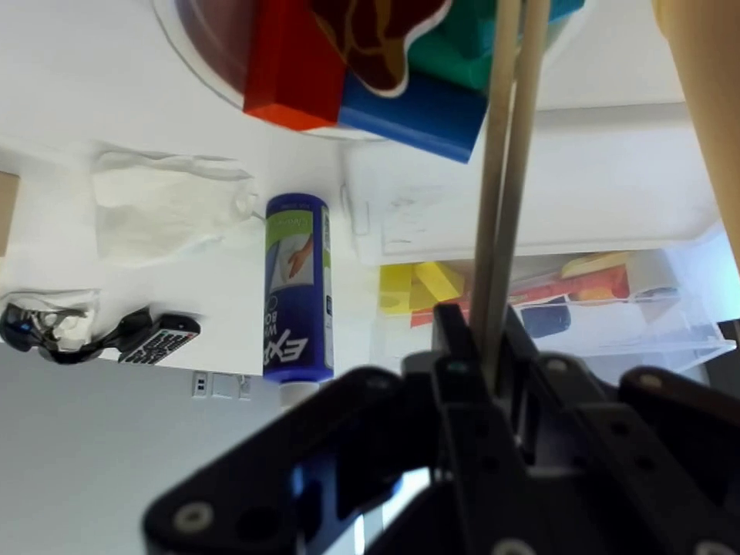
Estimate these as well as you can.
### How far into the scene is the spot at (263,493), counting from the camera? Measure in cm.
That's 9 cm.

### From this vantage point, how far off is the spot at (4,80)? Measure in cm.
I'd say 29 cm.

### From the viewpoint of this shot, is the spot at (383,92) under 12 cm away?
no

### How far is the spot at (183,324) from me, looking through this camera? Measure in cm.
I'd say 69 cm.

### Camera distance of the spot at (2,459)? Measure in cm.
213 cm from the camera.

